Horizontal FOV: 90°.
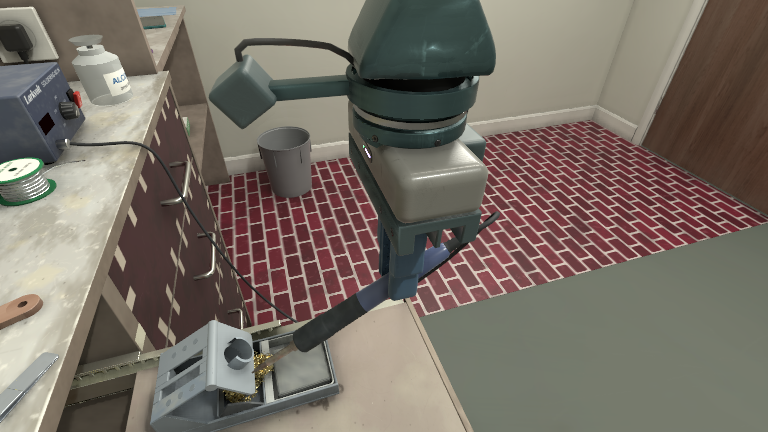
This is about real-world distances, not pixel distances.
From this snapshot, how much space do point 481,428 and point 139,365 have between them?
90.3 cm

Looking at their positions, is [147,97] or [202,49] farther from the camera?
[202,49]

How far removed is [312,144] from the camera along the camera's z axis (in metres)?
2.069

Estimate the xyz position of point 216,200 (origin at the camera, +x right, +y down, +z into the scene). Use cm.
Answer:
(-80.0, -7.4, 183.5)

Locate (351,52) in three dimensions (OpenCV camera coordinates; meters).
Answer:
(-0.017, -0.084, 0.197)

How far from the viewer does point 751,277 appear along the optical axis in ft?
4.785

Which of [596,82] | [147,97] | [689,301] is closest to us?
[147,97]

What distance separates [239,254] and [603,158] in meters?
1.982

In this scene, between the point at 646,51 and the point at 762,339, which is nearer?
the point at 762,339

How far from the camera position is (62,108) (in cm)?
50.9

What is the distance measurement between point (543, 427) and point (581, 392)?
0.559ft

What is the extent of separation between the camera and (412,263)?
260 mm

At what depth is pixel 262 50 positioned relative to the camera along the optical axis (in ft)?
5.653

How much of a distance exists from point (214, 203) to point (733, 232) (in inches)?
91.56

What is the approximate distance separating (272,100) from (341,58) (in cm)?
181.5

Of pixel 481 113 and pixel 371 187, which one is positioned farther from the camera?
pixel 481 113

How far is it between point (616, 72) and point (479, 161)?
2698 millimetres

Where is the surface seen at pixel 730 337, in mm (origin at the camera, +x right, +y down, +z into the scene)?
(1128, 395, 1250)

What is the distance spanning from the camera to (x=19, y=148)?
1.508ft

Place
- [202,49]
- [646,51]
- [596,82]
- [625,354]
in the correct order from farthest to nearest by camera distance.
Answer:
[596,82] → [646,51] → [202,49] → [625,354]

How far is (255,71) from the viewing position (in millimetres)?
183

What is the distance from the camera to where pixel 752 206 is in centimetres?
180.2

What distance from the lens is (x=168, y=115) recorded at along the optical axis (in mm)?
732
